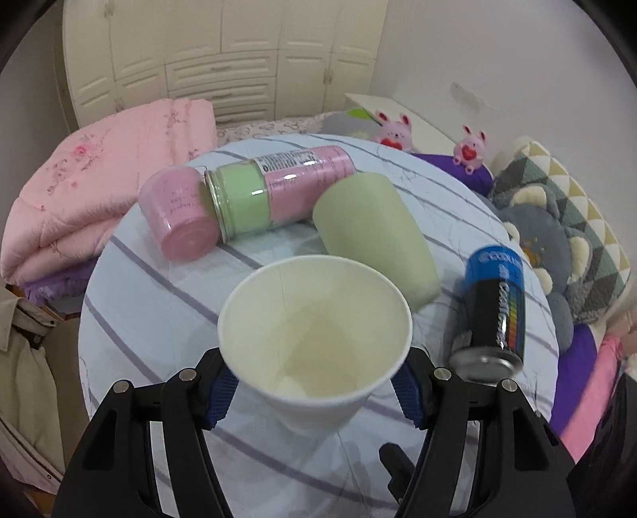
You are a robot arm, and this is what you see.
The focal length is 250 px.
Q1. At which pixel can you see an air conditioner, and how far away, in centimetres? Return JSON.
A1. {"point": null, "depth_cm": null}

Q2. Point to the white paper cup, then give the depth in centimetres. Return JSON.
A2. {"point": [314, 339], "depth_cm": 13}

